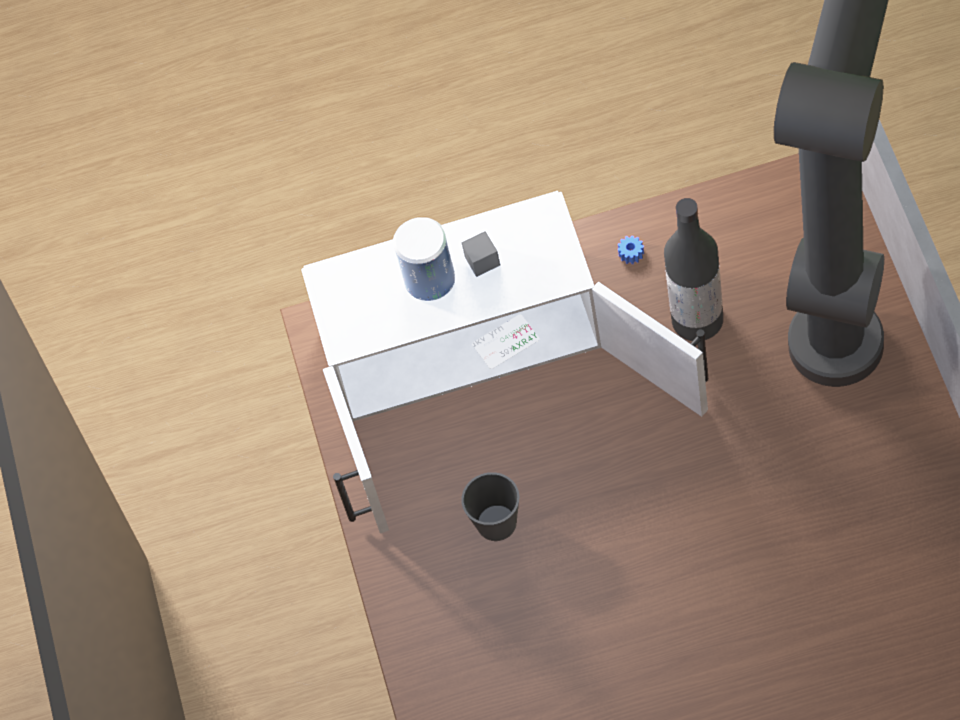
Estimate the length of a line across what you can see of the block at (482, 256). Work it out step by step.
Physical span ≈ 5.3 cm
Endpoints: (472, 236), (489, 270)
Apparent span = √((489 − 472)² + (270 − 236)²) = 38 px
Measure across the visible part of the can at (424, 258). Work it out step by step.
Physical span ≈ 7.2 cm
Endpoints: (399, 265), (450, 253)
Apparent span = √((450 − 399)² + (265 − 253)²) = 52 px
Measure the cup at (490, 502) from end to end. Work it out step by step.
Physical span ≈ 9.5 cm
Endpoints: (490, 472), (490, 540)
Apparent span = 540 − 472 = 68 px
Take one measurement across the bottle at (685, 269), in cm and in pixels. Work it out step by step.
Physical span ≈ 7.4 cm
Endpoints: (666, 271), (719, 267)
Apparent span = √((719 − 666)² + (271 − 267)²) = 53 px
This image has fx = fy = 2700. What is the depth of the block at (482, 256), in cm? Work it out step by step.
Distance = focal length × physical span ÷ apparent span = 2700 × 5.3 ÷ 38 = 376.6 cm
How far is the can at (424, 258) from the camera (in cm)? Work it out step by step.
Distance = focal length × physical span ÷ apparent span = 2700 × 7.2 ÷ 52 = 373.8 cm
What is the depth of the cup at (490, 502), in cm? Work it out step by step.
Distance = focal length × physical span ÷ apparent span = 2700 × 9.5 ÷ 68 = 377.2 cm
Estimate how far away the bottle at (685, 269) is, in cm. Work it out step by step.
Distance = focal length × physical span ÷ apparent span = 2700 × 7.4 ÷ 53 = 377.0 cm
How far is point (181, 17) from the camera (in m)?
5.134
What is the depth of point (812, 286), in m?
3.677
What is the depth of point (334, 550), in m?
4.536
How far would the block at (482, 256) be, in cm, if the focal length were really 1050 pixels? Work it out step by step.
Distance = focal length × physical span ÷ apparent span = 1050 × 5.3 ÷ 38 = 146.4 cm
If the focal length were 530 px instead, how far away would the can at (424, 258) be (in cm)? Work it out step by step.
Distance = focal length × physical span ÷ apparent span = 530 × 7.2 ÷ 52 = 73.4 cm
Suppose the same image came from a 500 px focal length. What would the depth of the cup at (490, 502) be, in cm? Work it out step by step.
Distance = focal length × physical span ÷ apparent span = 500 × 9.5 ÷ 68 = 69.9 cm
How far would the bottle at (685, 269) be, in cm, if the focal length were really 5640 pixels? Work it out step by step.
Distance = focal length × physical span ÷ apparent span = 5640 × 7.4 ÷ 53 = 787.5 cm
